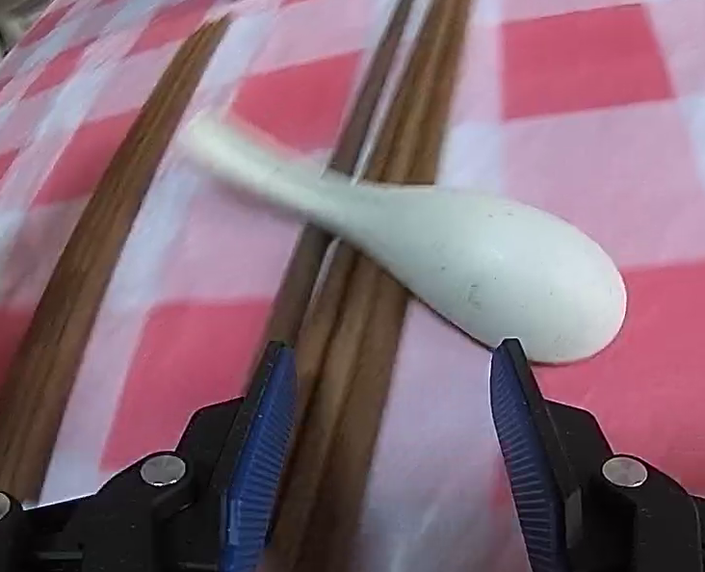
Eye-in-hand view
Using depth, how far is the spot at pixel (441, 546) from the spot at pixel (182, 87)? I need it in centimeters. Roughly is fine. approximately 23 cm
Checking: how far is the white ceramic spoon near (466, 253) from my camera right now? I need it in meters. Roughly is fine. approximately 0.13 m
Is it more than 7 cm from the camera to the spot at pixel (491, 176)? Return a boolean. true
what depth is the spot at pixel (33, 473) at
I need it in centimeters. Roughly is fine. approximately 17 cm
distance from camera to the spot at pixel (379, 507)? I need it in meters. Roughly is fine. approximately 0.12 m
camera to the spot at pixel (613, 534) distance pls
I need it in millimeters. approximately 68 mm
